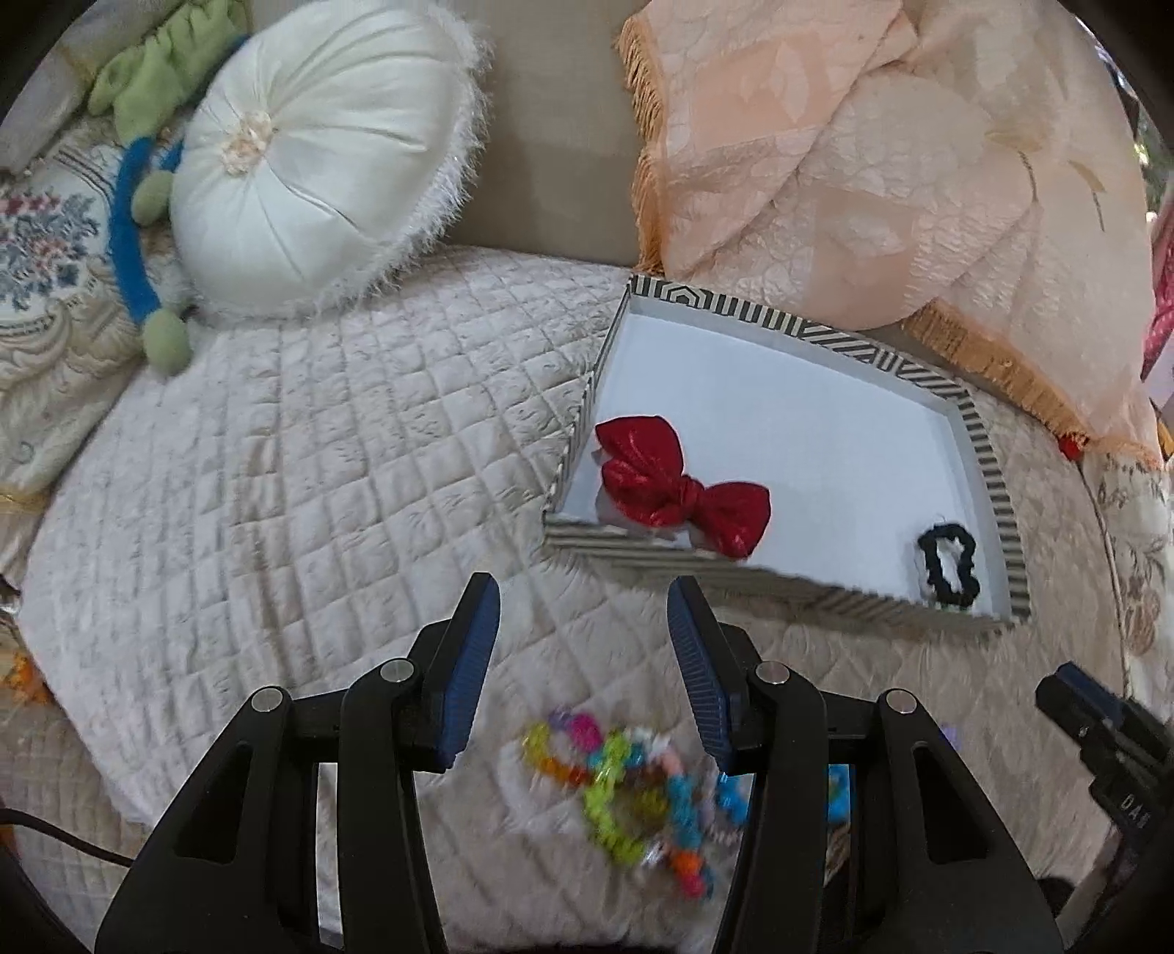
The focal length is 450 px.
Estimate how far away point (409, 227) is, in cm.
31.5
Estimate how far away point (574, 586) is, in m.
0.23
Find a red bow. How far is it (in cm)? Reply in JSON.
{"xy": [646, 478], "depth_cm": 22.4}
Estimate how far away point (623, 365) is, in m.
0.32
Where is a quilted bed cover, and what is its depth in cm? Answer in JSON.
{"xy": [271, 514], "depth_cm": 23.2}
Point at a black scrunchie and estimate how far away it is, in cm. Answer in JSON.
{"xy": [947, 531], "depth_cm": 23.4}
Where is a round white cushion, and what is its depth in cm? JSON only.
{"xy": [328, 147], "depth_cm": 25.1}
